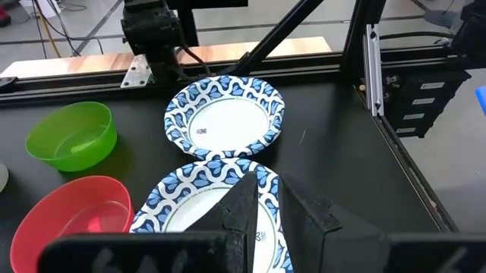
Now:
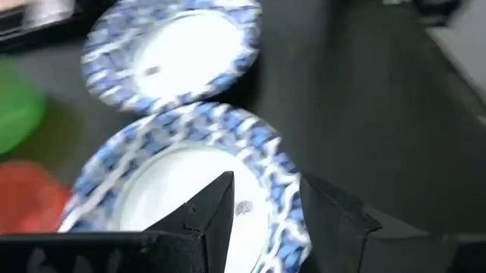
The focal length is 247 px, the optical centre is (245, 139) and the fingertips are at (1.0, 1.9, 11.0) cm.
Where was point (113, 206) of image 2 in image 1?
[164, 220]
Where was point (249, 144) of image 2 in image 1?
[268, 191]
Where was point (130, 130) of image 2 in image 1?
[189, 167]
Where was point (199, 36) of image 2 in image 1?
[237, 114]
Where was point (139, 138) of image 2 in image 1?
[192, 174]
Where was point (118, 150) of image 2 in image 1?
[177, 179]
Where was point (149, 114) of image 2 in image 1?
[203, 160]
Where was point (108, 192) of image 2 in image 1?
[163, 209]
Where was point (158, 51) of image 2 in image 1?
[208, 118]
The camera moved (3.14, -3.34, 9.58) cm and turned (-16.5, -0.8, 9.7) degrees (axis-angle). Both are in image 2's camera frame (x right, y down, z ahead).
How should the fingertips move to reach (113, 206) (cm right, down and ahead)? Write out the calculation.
In image 1: (164, 220)
Lens distortion: small
Without the rotation = (164, 220) rotated by (16.5, 0.8, -9.7) degrees = (180, 158)
Parallax in x = 180 - 113 = 67 px
Pixels from centre = 180 - 245 = -65 px
Depth = (focal length · move right - pixels from centre · move ahead) / parallax = (247 · 3.14 - (-65) · 9.58) / 67 = (775.58 - (-622.7)) / 67 = 1398.28 / 67 = 20.9 cm
Right of the camera ≈ -11.3 cm
Down from the camera ≈ 5.8 cm
Offset = (right, down, depth) - fingertips = (-11.3, 5.8, 20.9) - (1.0, 1.9, 11.0) = (-12.3, 3.9, 9.9) cm
Would closing now pinch that exact spot? no
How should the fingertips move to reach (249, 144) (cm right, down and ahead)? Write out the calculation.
In image 1: (268, 191)
Lens distortion: small
Without the rotation = (268, 191) rotated by (16.5, 0.8, -9.7) degrees = (273, 115)
Parallax in y = 115 - 144 = -29 px
Pixels from centre = 115 - 139 = -24 px
Depth = (focal length · move down - pixels from centre · move ahead) / parallax = (247 · (-3.34) - (-24) · 9.58) / (-29) = (-824.98 - (-229.92)) / (-29) = -595.06 / (-29) = 20.5 cm
Right of the camera = (x - centre x) · depth / focal length = (249 - 245) · 20.5 / 247 = 0.3 cm
Down from the camera = (y - centre y) · depth / focal length = (144 - 139) · 20.5 / 247 = 0.4 cm
Offset = (right, down, depth) - fingertips = (0.3, 0.4, 20.5) - (1.0, 1.9, 11.0) = (-0.7, -1.5, 9.5) cm
Would closing now pinch that exact spot? no
